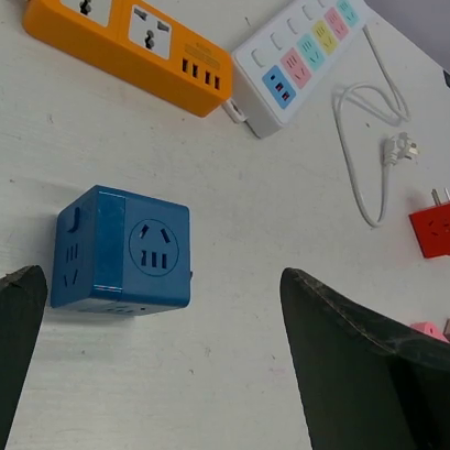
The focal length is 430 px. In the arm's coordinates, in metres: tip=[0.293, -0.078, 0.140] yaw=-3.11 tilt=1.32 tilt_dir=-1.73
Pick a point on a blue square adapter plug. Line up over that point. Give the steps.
Blue square adapter plug: pixel (122, 241)
Going straight down, the gripper lands at: (36, 323)
Error right in the image ≈ 0.020 m
Error up in the image ≈ 0.036 m
Image right, in the arm's axes = (cos(yaw), sin(yaw)) = (cos(-3.11), sin(-3.11)) = (-1.000, -0.032)
Image up, in the arm's axes = (-sin(yaw), cos(yaw)) = (0.032, -1.000)
Move = error right · image right + error up · image up = 0.020 · (-1.000, -0.032) + 0.036 · (0.032, -1.000) = (-0.019, -0.037) m
New position = tip + move = (0.293, -0.078) + (-0.019, -0.037) = (0.274, -0.115) m
Length of the move = √((-0.019)² + (-0.037)²) = 0.042 m
Lined up before the move (within 0.02 m)? 0.042 ≥ 0.02, so no
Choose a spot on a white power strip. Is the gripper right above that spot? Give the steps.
White power strip: pixel (286, 58)
Going straight down, the gripper lands at: (36, 323)
Error right in the image ≈ 0.188 m
Error up in the image ≈ 0.258 m
Image right, in the arm's axes = (cos(yaw), sin(yaw)) = (cos(-3.11), sin(-3.11)) = (-1.000, -0.032)
Image up, in the arm's axes = (-sin(yaw), cos(yaw)) = (0.032, -1.000)
Move = error right · image right + error up · image up = 0.188 · (-1.000, -0.032) + 0.258 · (0.032, -1.000) = (-0.180, -0.264) m
New position = tip + move = (0.293, -0.078) + (-0.180, -0.264) = (0.113, -0.342) m
Length of the move = √((-0.180)² + (-0.264)²) = 0.320 m
Lined up (within 0.02 m)? 0.320 ≥ 0.02, so no
